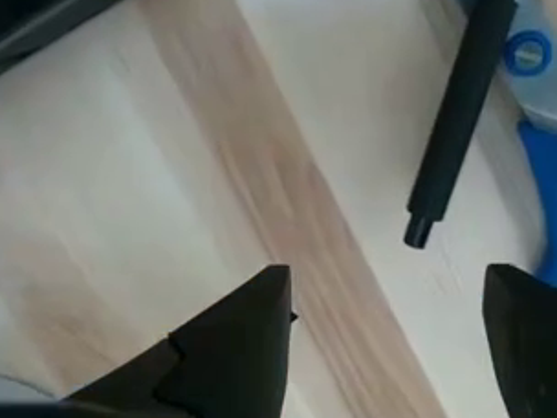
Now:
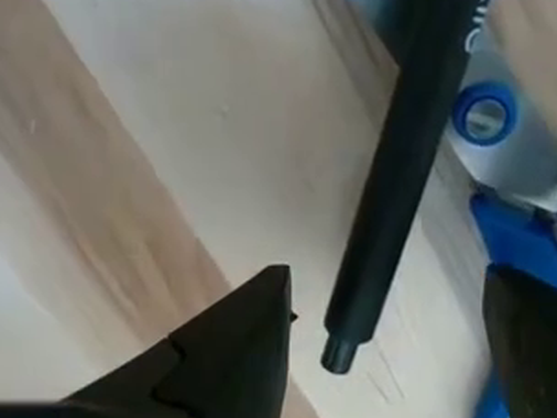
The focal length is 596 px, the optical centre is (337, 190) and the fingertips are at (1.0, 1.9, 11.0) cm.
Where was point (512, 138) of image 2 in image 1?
[548, 71]
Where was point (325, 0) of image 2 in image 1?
out of view
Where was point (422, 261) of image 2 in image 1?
[479, 171]
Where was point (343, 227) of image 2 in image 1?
[422, 146]
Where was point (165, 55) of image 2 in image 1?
[304, 14]
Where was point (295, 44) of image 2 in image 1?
[394, 6]
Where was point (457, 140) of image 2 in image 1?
[507, 72]
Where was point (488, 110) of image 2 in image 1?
[530, 49]
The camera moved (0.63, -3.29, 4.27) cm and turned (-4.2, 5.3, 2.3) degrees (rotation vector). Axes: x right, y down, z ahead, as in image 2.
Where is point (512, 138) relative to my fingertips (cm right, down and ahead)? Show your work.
In image 1: (548, 71)
Lens distortion: small
Without the rotation = (548, 71) rotated by (4.2, -5.3, -2.3) degrees = (485, 22)
Disparity in y = 22 - 138 = -116 px
Pixels from centre = 22 - 190 = -168 px
Depth = (focal length * move down - pixels from centre * move ahead) / disparity = (596 * (-3.29) - (-168) * 4.27) / (-116) = (-1960.84 - (-717.36)) / (-116) = -1243.48 / (-116) = 10.7 cm
Right of the camera = (x - centre x) * depth / focal length = (512 - 337) * 10.7 / 596 = 3.1 cm
Down from the camera = (y - centre y) * depth / focal length = (138 - 190) * 10.7 / 596 = -0.9 cm
From the fingertips = (right, down, depth) - fingertips = (3.1, -0.9, 10.7) - (1.0, 1.9, 11.0) = (2.1, -2.8, -0.3) cm
Between the fingers? no
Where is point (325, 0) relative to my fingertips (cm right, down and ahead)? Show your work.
In image 1: out of view, so can't triangulate
Estimated depth ~ 10.4 cm
Right of the camera = (x - centre x) * depth / focal length = (325 - 337) * 10.4 / 596 = -0.2 cm
Down from the camera = (y - centre y) * depth / focal length = (0 - 190) * 10.4 / 596 = -3.3 cm
From the fingertips = (right, down, depth) - fingertips = (-0.2, -3.3, 10.4) - (1.0, 1.9, 11.0) = (-1.2, -5.2, -0.6) cm
Between the fingers? no
